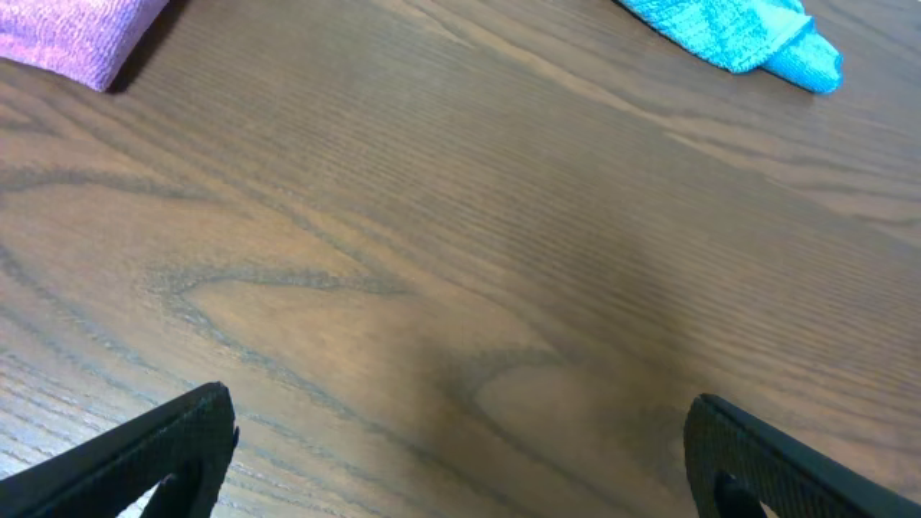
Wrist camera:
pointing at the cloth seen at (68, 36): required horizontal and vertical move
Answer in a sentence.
Go 8 in left and 3 in up.
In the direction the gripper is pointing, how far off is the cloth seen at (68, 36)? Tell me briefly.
About 7 in along the axis.
